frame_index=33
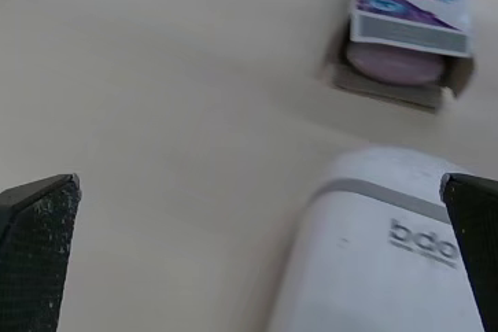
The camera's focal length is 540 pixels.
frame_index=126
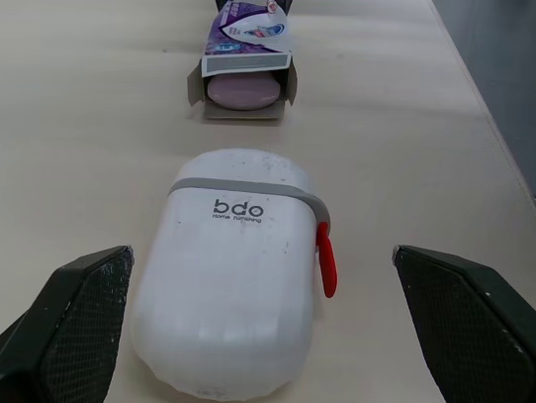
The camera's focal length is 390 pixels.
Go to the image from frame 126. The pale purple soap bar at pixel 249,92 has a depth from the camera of 9.9 in.
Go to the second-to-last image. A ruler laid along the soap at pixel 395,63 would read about 1.8 in.
